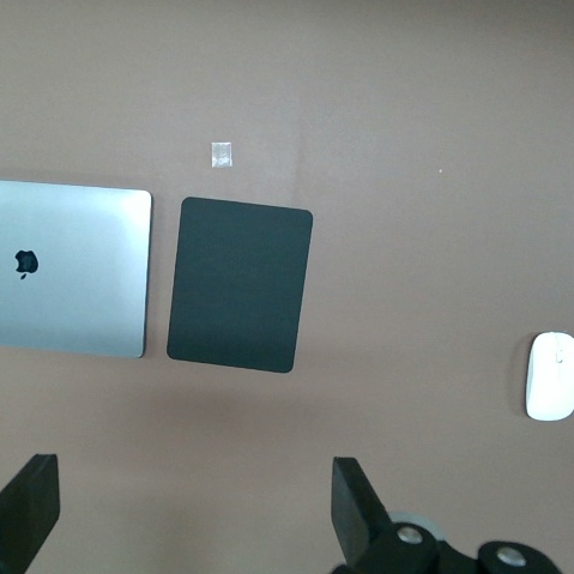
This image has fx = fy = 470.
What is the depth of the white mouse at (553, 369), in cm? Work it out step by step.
Actual span ≈ 11.1 cm
Endpoints: (553, 332), (553, 420)
Span in pixels = 420 − 332 = 88 px
Depth = focal length × actual span ÷ span in pixels = 470 × 11.1 ÷ 88 = 59.3 cm
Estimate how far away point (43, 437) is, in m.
0.621
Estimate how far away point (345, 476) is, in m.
0.133
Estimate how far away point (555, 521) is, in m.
0.605
